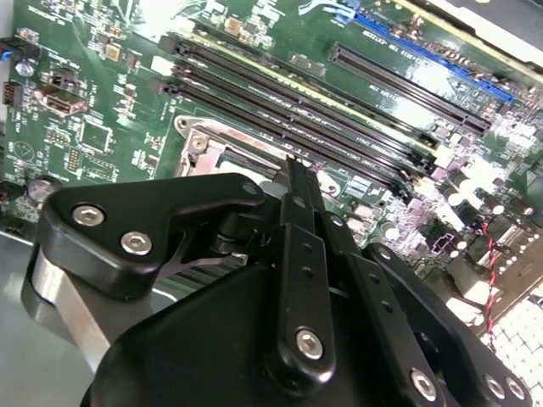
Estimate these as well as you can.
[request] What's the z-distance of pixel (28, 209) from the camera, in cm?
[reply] Approximately 22 centimetres
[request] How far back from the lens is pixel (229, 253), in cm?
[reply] Approximately 11 centimetres
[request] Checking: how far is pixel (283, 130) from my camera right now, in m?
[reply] Approximately 0.18 metres
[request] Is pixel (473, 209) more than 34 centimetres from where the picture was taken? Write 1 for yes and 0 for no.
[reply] 0
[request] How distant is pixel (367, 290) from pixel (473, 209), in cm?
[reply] Approximately 15 centimetres
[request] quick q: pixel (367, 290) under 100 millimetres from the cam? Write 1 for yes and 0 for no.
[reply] 1
